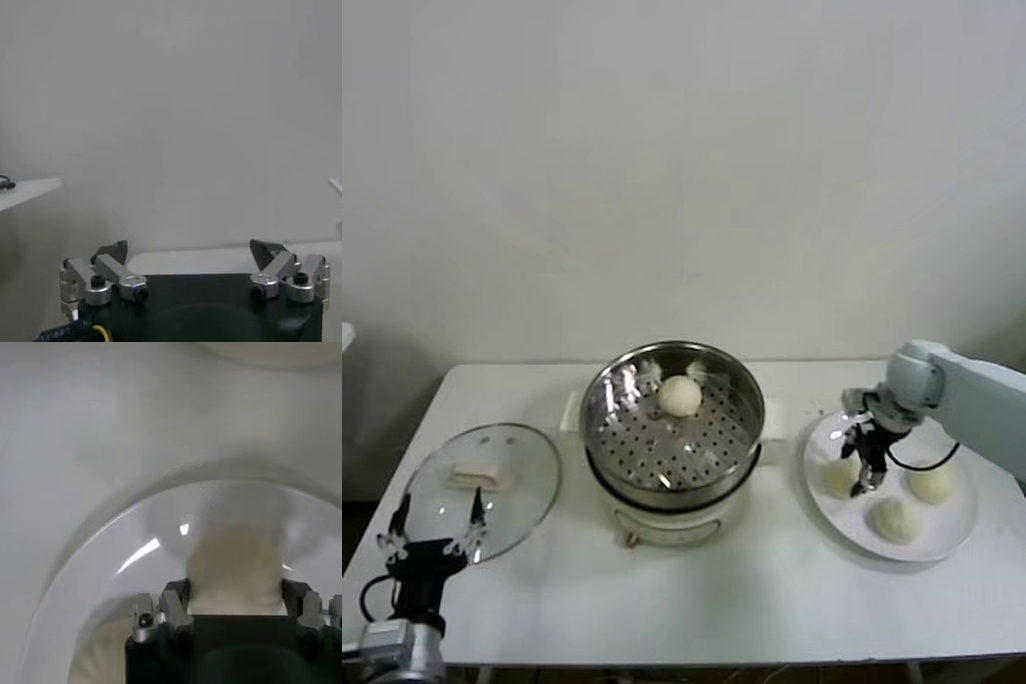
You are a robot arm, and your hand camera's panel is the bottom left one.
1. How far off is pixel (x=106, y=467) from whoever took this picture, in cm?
~26.8cm.
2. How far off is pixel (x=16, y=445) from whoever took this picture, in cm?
~28.0cm.
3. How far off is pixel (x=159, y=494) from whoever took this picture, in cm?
~24.0cm.
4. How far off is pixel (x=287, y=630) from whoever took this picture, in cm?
~14.6cm.
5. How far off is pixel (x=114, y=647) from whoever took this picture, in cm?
~23.2cm.
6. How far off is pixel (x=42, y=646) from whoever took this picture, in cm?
~25.0cm.
